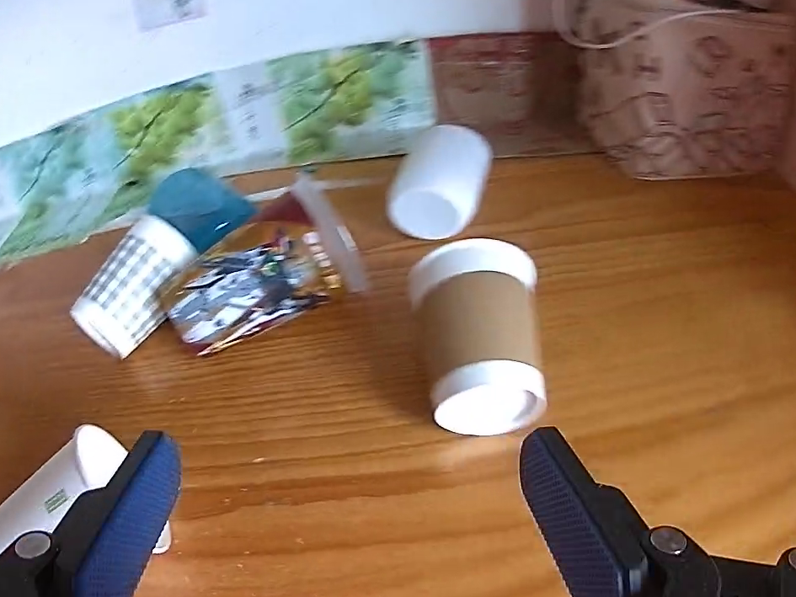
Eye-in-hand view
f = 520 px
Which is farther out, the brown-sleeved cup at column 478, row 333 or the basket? the basket
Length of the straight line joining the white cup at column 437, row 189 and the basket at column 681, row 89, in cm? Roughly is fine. 24 cm
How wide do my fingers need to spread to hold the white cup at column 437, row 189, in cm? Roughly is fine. 7 cm
